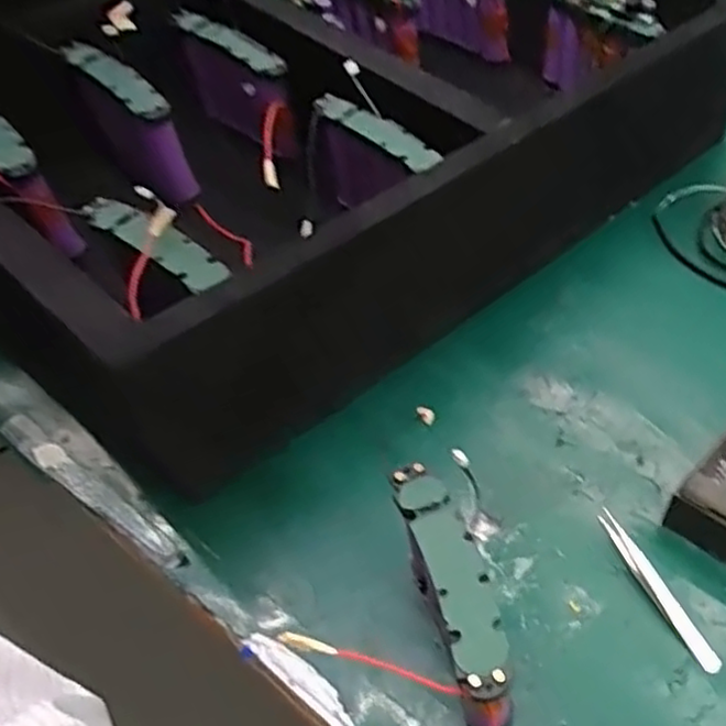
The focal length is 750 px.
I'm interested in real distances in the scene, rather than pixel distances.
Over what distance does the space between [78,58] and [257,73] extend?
0.121 metres

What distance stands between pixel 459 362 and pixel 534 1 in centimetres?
35.2

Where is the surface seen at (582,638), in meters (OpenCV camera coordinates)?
(0.115, 0.144, 0.361)

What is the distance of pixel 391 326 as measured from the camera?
1.724 ft

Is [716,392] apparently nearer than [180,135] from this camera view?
Yes

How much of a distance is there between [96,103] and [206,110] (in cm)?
7.8

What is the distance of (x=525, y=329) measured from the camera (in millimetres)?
520

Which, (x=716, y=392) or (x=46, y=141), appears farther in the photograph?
(x=46, y=141)

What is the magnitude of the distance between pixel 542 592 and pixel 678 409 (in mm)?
161

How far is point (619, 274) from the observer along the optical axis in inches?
21.64

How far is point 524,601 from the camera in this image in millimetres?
380

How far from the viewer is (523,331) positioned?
1.699 ft

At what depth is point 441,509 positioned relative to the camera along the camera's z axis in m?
0.342

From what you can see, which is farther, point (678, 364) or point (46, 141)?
point (46, 141)

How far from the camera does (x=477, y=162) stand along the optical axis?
464 mm

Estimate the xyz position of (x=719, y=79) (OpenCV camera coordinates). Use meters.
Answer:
(0.292, -0.225, 0.604)

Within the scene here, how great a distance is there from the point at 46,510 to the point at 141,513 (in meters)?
1.011

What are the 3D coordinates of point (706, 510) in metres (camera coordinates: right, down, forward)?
(0.184, 0.078, 0.367)

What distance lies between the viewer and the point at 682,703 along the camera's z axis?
12.80 inches

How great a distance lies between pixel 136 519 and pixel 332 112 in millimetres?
292

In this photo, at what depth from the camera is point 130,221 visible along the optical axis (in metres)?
0.493
